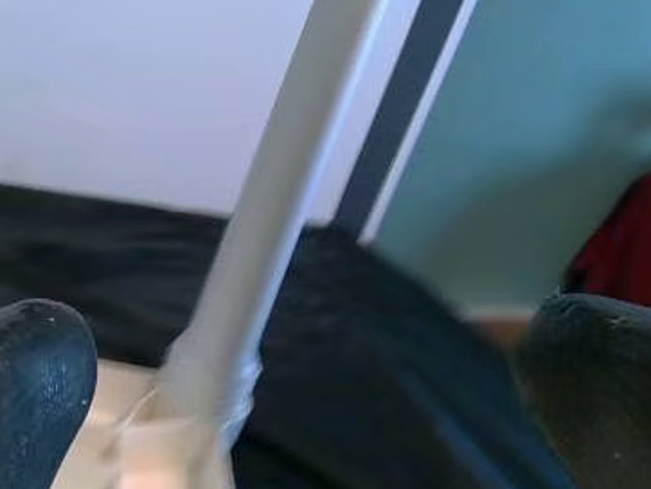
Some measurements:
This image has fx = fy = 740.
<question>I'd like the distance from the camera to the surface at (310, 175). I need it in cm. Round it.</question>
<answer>35</answer>
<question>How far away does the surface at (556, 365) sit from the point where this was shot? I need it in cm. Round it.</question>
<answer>9</answer>
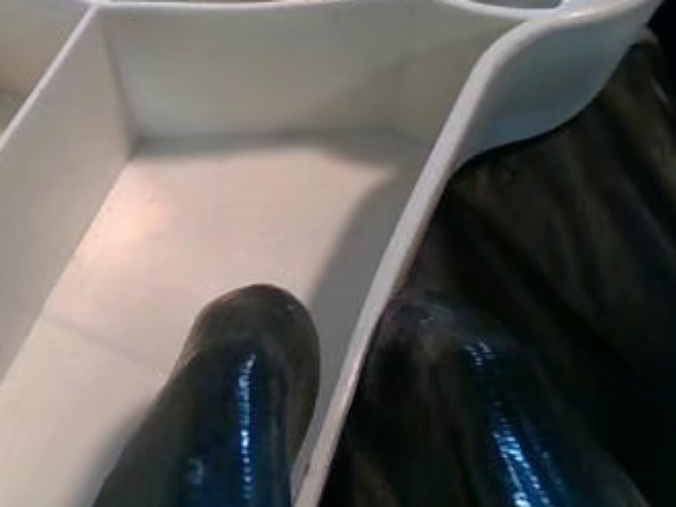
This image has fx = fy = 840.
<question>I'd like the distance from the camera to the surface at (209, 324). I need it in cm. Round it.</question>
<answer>8</answer>
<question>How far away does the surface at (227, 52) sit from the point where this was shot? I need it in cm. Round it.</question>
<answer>12</answer>
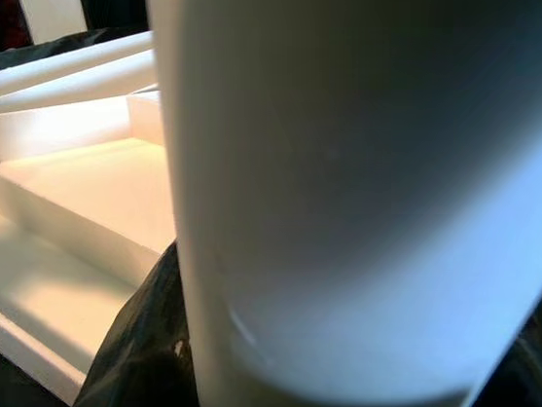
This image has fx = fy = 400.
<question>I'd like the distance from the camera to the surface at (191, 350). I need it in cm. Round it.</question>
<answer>6</answer>
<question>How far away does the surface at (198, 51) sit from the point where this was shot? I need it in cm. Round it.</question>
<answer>6</answer>
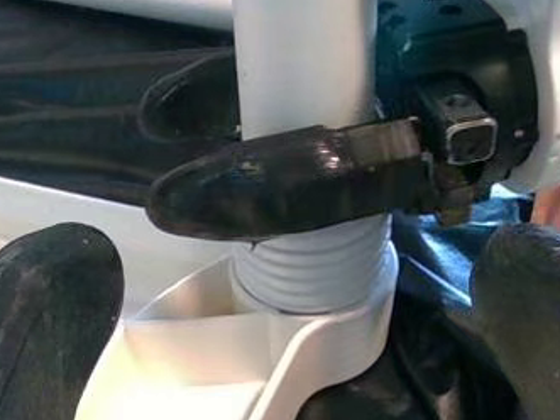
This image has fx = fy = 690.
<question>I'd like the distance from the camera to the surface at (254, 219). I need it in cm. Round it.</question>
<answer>17</answer>
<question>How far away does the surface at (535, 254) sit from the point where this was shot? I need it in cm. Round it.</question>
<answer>9</answer>
